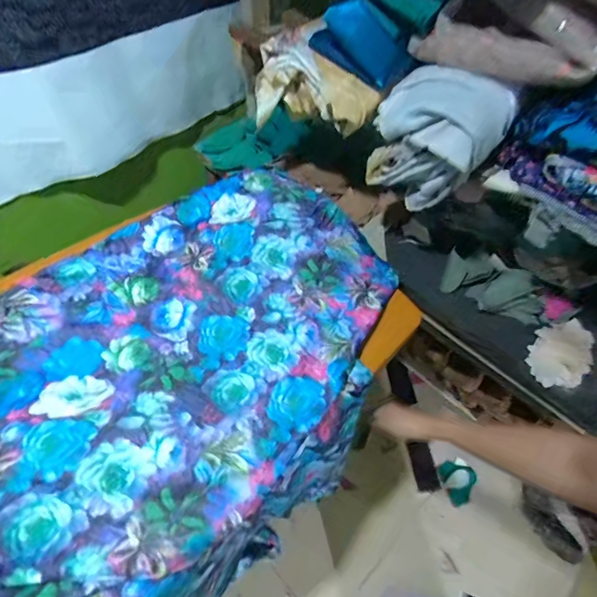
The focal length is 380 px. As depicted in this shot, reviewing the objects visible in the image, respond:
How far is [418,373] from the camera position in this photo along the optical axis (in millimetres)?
1108

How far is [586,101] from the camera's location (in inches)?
19.24

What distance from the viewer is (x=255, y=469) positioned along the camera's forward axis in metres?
0.445

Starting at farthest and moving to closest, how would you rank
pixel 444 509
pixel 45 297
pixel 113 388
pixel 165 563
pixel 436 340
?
pixel 444 509
pixel 436 340
pixel 45 297
pixel 113 388
pixel 165 563

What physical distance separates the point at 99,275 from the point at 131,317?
96 millimetres

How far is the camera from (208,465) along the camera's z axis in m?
0.441

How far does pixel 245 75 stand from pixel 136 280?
25.00 inches

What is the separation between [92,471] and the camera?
41.9 cm

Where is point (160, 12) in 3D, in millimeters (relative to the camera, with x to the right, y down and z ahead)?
(-304, -631, 837)

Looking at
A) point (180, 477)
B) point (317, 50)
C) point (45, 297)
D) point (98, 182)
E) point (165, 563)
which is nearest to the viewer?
point (165, 563)

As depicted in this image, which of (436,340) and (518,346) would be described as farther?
(436,340)

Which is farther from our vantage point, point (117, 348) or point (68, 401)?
point (117, 348)

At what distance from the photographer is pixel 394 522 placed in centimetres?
110.0

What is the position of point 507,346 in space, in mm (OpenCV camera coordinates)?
(380, 87, 691)

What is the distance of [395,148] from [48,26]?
25.12 inches

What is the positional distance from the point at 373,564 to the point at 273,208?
39.28 inches

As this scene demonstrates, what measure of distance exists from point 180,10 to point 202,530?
100.6 cm

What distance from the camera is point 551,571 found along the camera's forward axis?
100.4 cm

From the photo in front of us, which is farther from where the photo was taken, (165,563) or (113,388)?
(113,388)

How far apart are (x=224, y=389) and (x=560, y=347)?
61.3 centimetres

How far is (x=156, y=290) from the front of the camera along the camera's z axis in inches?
22.75

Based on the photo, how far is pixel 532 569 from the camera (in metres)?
1.009

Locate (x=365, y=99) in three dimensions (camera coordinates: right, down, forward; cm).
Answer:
(10.5, -31.5, 60.1)
